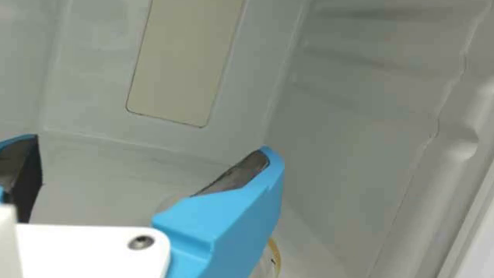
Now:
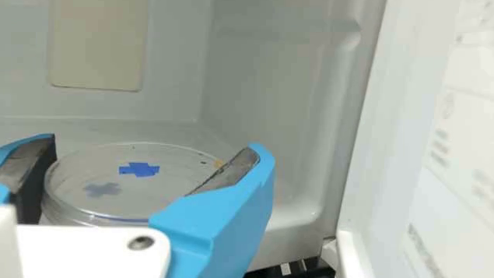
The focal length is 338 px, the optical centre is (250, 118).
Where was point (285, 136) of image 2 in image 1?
[358, 222]
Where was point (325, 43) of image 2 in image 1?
[428, 141]
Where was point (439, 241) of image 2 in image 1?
out of view
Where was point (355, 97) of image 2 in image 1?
[458, 212]
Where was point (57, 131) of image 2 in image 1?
[123, 156]
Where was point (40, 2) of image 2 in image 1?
[135, 32]
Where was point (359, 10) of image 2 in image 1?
[480, 121]
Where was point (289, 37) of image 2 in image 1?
[381, 119]
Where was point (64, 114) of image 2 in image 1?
[132, 138]
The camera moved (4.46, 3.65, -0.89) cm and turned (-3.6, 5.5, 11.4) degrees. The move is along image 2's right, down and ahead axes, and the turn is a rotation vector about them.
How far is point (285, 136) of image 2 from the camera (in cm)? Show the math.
In image 1: (358, 222)
Lens distortion: small
With the camera's turn undone = (358, 222) rotated by (3.6, -5.5, -11.4) degrees = (337, 178)
Shift in x = 337 - 285 = 52 px
Pixels from centre = 337 - 250 = 87 px
Depth = (focal length * move right - pixels from centre * move ahead) / shift = (338 * 4.46 - 87 * (-0.89)) / 52 = (1507.48 - (-77.43)) / 52 = 1584.91 / 52 = 30.5 cm
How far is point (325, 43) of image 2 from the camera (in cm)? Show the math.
In image 1: (428, 141)
Lens distortion: small
With the camera's turn undone = (428, 141) rotated by (3.6, -5.5, -11.4) degrees = (388, 88)
Shift in x = 388 - 325 = 63 px
Pixels from centre = 388 - 250 = 138 px
Depth = (focal length * move right - pixels from centre * move ahead) / shift = (338 * 4.46 - 138 * (-0.89)) / 63 = (1507.48 - (-122.82)) / 63 = 1630.3 / 63 = 25.9 cm
